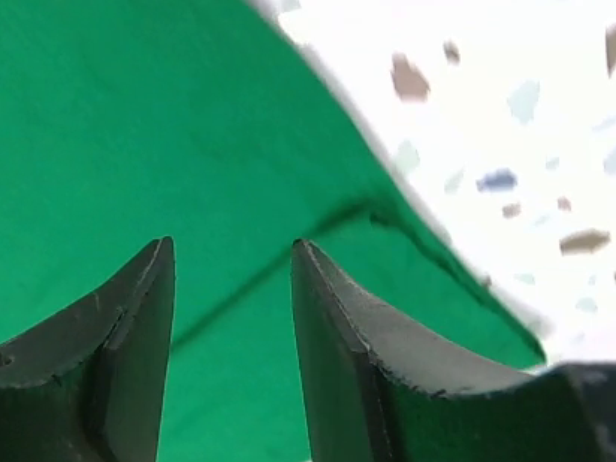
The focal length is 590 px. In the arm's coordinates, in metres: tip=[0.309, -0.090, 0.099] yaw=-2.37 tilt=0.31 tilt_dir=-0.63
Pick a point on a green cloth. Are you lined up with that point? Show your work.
Green cloth: at (106, 102)
Going straight down, the gripper lands at: (246, 99)
Gap right in the image ≈ -0.054 m
Gap up in the image ≈ -0.002 m
Image right, in the arm's axes = (cos(yaw), sin(yaw)) = (cos(-2.37), sin(-2.37)) = (-0.717, -0.697)
Image up, in the arm's axes = (-sin(yaw), cos(yaw)) = (0.697, -0.717)
Move = gap right × image right + gap up × image up = -0.054 × (-0.717, -0.697) + (-0.002) × (0.697, -0.717) = (0.037, 0.039) m
Target = tip + move = (0.309, -0.090) + (0.037, 0.039) = (0.346, -0.051) m
Length of the move = √(0.037² + 0.039²) = 0.054 m
Lined up (within 0.02 m)? 0.054 ≥ 0.02, so no
